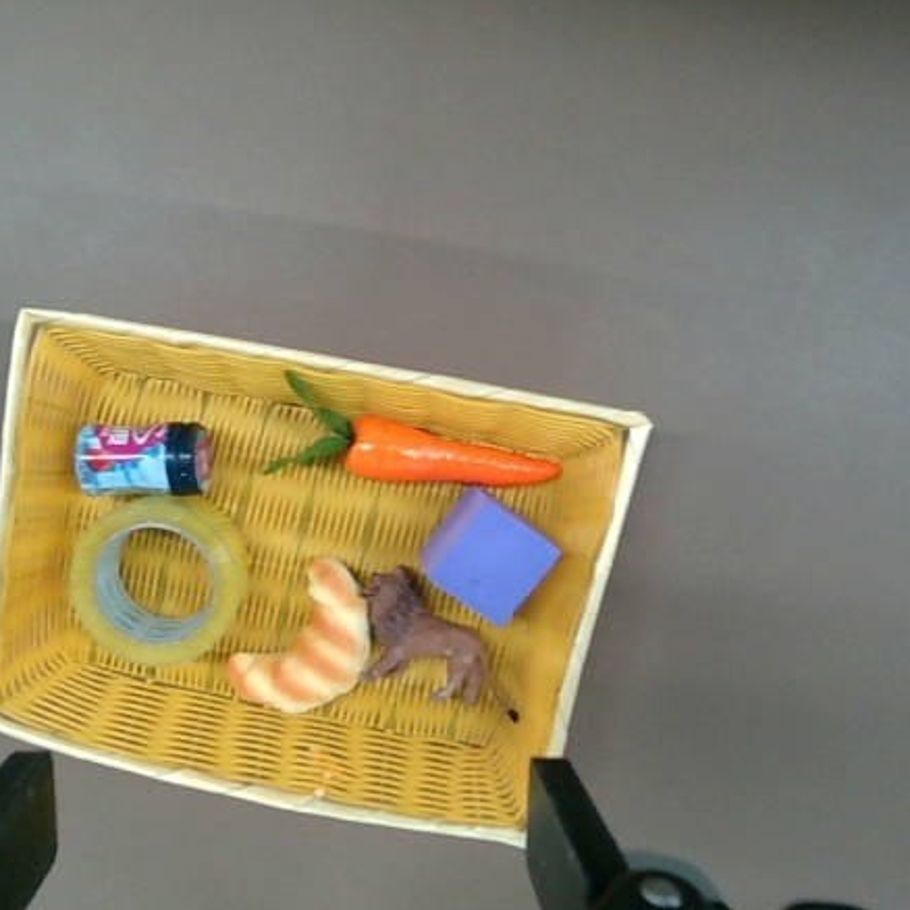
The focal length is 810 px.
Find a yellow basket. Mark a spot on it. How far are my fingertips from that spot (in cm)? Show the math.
Where the fingertips would meet: at (299, 776), depth: about 16.4 cm
Yellow basket: at (385, 755), depth: about 56.2 cm
Forward = object depth - fingertip depth = 56.2 - 16.4 = 39.8 cm
Right of the fingertips: about 3.4 cm
Down from the fingertips: about 13.1 cm
Straight-line distance = sqrt(forward^2 + right^2 + down^2) = sqrt(39.8^2 + 3.4^2 + 13.1^2) = 42.0 cm
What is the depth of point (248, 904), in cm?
61.1
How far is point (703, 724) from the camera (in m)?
0.571
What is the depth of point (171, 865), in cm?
61.0
